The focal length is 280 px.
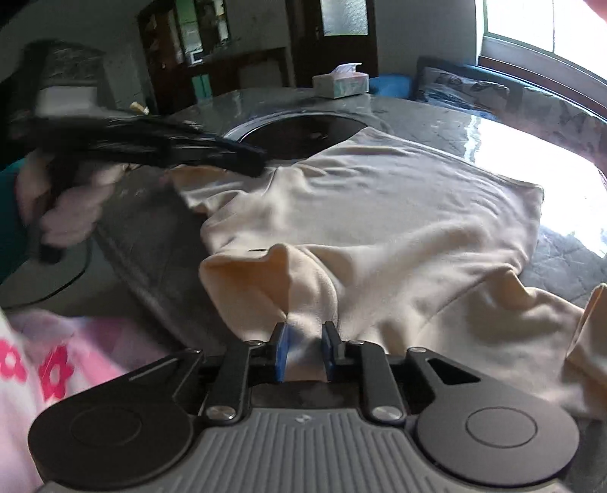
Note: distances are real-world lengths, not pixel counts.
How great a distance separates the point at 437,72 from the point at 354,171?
69.05 inches

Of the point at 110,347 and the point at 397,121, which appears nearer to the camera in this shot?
the point at 110,347

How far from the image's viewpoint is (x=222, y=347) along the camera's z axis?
16.2cm

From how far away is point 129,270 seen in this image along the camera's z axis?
0.25 meters

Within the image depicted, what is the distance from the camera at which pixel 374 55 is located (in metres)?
1.73

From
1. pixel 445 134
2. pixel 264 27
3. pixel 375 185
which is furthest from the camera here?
pixel 264 27

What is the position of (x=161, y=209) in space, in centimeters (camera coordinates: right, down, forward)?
(-18.2, -6.8, 32.7)

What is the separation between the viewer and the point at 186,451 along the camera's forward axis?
43 mm

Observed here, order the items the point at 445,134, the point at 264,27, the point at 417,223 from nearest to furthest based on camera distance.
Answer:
the point at 417,223, the point at 445,134, the point at 264,27

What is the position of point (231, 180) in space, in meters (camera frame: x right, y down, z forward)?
(-0.090, -0.103, 0.339)

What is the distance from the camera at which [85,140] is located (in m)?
0.10

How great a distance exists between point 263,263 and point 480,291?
0.14 meters

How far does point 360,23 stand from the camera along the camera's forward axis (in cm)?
181.9

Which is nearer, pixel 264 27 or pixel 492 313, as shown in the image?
pixel 492 313

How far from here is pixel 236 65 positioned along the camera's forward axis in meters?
2.30

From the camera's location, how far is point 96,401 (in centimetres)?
5.1

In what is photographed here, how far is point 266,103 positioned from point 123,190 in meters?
0.43

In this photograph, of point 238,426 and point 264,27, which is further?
point 264,27

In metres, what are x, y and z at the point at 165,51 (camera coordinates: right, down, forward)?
(-2.061, -3.169, 2.979)

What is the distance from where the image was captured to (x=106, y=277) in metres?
0.26

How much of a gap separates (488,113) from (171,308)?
1888mm

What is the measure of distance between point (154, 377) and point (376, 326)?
118 millimetres

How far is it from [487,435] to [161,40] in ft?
15.98
